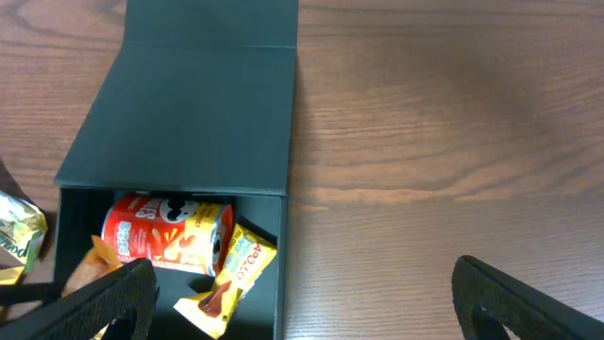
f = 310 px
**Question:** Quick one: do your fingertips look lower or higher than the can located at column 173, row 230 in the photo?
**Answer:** In the photo, the fingertips appear lower than the can located at column 173, row 230.

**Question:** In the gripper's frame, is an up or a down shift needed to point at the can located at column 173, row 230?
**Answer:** Go down.

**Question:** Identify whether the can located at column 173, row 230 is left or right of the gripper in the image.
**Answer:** Confirmed: left.

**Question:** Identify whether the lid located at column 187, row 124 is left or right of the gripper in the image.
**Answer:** Confirmed: left.

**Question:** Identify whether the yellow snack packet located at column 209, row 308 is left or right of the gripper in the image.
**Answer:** Confirmed: left.

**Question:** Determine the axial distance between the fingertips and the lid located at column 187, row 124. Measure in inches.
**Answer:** I'd say 8in.

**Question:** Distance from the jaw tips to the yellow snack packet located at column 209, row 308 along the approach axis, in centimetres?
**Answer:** Roughly 15cm.

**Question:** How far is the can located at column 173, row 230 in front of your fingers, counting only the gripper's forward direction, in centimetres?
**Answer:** Roughly 15cm.

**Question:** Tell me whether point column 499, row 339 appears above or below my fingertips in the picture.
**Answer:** In the picture, point column 499, row 339 is below the fingertips.

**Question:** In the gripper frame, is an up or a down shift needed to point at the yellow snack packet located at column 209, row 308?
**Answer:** The gripper should go down.

